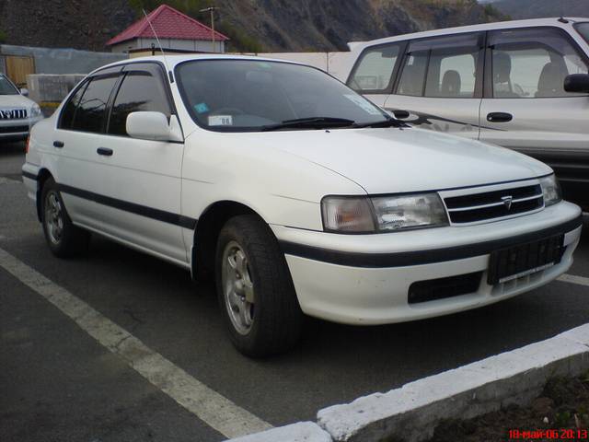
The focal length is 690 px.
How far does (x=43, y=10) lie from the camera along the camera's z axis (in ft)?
149

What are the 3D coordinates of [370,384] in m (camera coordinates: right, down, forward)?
(0.36, 0.77, 3.25)

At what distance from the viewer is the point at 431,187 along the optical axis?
3.16 metres

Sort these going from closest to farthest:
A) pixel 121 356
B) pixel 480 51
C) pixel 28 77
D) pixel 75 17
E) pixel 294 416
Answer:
1. pixel 294 416
2. pixel 121 356
3. pixel 480 51
4. pixel 28 77
5. pixel 75 17

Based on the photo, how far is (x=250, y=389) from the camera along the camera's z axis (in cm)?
323

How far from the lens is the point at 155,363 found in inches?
140

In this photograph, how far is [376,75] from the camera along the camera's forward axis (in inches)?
269

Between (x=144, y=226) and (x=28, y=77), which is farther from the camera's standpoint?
(x=28, y=77)

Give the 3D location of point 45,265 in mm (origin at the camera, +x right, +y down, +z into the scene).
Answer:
(-1953, 350, 5438)

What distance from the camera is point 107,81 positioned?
507 centimetres

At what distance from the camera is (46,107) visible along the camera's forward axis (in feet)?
70.5

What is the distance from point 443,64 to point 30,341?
4200mm

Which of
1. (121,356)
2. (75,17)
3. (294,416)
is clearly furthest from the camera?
(75,17)

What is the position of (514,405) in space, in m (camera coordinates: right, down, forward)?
(0.81, 0.68, 2.54)

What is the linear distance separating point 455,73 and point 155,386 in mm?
4085

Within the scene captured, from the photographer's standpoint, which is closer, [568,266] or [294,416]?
[294,416]

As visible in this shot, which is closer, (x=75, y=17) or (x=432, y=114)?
(x=432, y=114)

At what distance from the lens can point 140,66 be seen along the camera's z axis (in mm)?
4723

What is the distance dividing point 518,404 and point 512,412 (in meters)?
0.06

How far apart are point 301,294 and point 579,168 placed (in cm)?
305

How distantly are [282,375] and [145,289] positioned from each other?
5.76 feet

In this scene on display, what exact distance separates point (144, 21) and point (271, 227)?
4611 centimetres

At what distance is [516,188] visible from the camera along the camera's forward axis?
3.47 m
